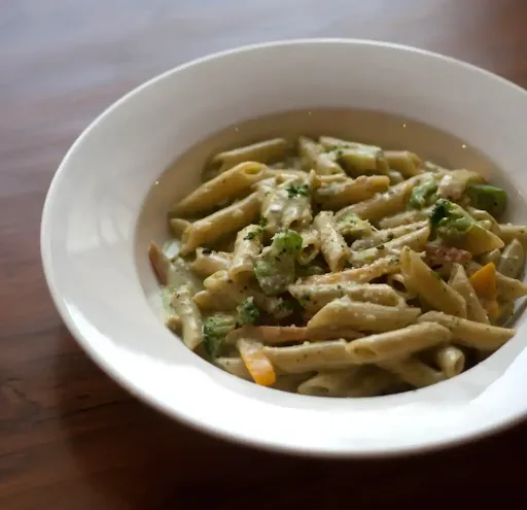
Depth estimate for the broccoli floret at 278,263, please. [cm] 48.2 cm
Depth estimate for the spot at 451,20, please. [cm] 65.1 cm
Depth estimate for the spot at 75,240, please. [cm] 46.6 cm
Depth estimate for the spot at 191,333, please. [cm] 47.1 cm
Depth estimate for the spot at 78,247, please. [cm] 46.5 cm
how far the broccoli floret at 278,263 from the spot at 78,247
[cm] 8.5 cm
